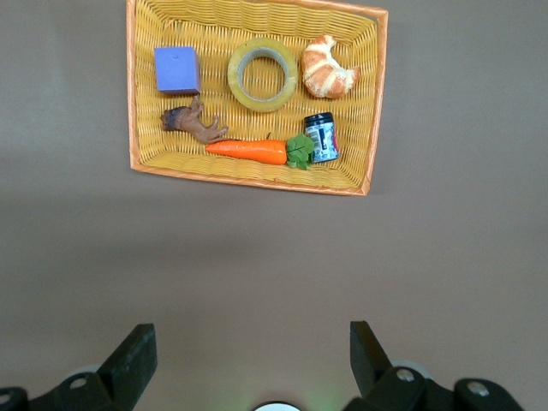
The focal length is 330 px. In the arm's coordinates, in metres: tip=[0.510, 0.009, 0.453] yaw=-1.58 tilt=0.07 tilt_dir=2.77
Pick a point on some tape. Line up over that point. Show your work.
Tape: pixel (291, 78)
Spot straight below the gripper: (273, 195)
Offset right in the image: about 0.032 m
Offset up in the image: about 0.193 m
Image right, in the arm's axes = (cos(yaw), sin(yaw)) = (cos(-1.58), sin(-1.58)) = (-0.009, -1.000)
Image up, in the arm's axes = (-sin(yaw), cos(yaw)) = (1.000, -0.009)
Move = offset right * image right + offset up * image up = 0.032 * (-0.009, -1.000) + 0.193 * (1.000, -0.009) = (0.193, -0.034) m
Goal = tip + move = (0.510, 0.009) + (0.193, -0.034) = (0.703, -0.025) m
Length of the move = sqrt(0.193^2 + (-0.034)^2) = 0.196 m
Lined up already (within 0.02 m)? 0.196 >= 0.02, so no
